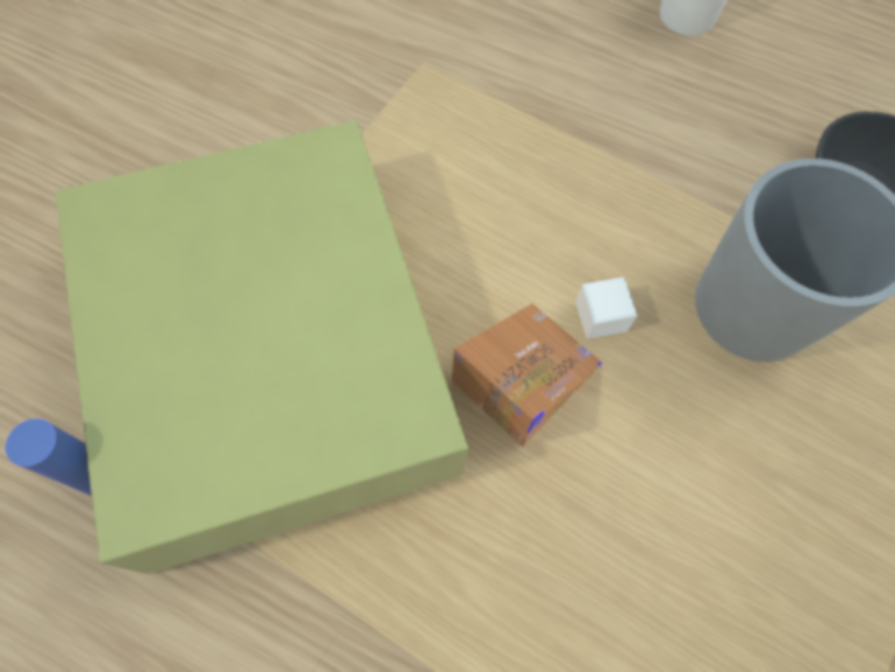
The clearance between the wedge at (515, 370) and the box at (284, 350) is 1.1 cm.
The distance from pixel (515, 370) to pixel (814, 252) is 20.9 cm.
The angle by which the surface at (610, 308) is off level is 0 degrees.
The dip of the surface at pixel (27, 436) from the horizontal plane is 0 degrees.
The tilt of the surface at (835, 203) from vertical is 3 degrees.
